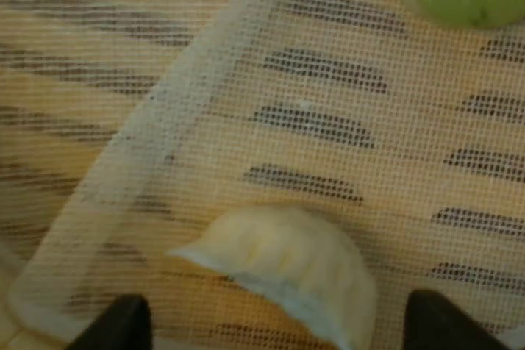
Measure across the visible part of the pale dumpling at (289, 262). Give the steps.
Real size ≈ 4.6 cm
Edge pixels: (219, 216), (374, 320)
Size in pixels = √((374 − 219)² + (320 − 216)²) = 187 px
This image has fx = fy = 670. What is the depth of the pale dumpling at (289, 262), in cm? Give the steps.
Depth = focal length × real size / size in pixels = 670 × 4.6 / 187 = 16.5 cm
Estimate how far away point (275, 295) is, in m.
0.159
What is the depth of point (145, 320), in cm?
11.0
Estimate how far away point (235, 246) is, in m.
0.162
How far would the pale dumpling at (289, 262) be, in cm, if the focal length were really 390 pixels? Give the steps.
Depth = focal length × real size / size in pixels = 390 × 4.6 / 187 = 9.6 cm
